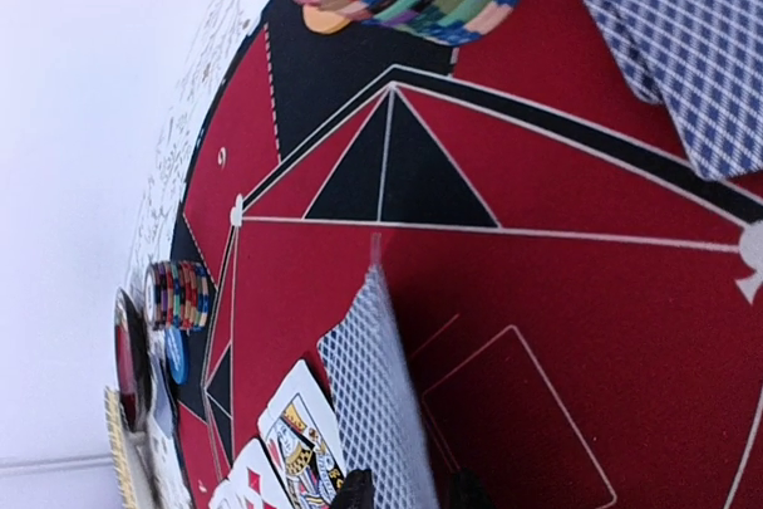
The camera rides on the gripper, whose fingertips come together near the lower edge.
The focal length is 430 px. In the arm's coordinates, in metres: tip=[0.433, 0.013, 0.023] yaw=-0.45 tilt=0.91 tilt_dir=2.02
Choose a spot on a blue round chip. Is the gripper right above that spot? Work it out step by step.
Blue round chip: at (177, 356)
Going straight down, the gripper lands at: (420, 480)
Offset right in the picture ≈ -0.228 m
Offset up in the picture ≈ 0.007 m
Picture right, in the arm's axes = (cos(yaw), sin(yaw)) = (cos(-0.45), sin(-0.45)) = (0.900, -0.435)
Picture up, in the arm's axes = (-sin(yaw), cos(yaw)) = (0.435, 0.900)
Move = offset right * picture right + offset up * picture up = -0.228 * (0.900, -0.435) + 0.007 * (0.435, 0.900) = (-0.202, 0.105) m
Target = tip + move = (0.433, 0.013) + (-0.202, 0.105) = (0.231, 0.118) m
Distance to move = sqrt((-0.202)^2 + 0.105^2) = 0.228 m
Lined up (within 0.02 m)? 0.228 >= 0.02, so no
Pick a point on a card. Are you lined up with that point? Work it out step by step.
Card: at (296, 425)
Going straight down, the gripper lands at: (420, 480)
Offset right in the picture ≈ -0.064 m
Offset up in the picture ≈ 0.000 m
Picture right, in the arm's axes = (cos(yaw), sin(yaw)) = (cos(-0.45), sin(-0.45)) = (0.900, -0.435)
Picture up, in the arm's axes = (-sin(yaw), cos(yaw)) = (0.435, 0.900)
Move = offset right * picture right + offset up * picture up = -0.064 * (0.900, -0.435) + 0.000 * (0.435, 0.900) = (-0.058, 0.028) m
Target = tip + move = (0.433, 0.013) + (-0.058, 0.028) = (0.375, 0.041) m
Distance to move = sqrt((-0.058)^2 + 0.028^2) = 0.064 m
Lined up (within 0.02 m)? 0.064 >= 0.02, so no
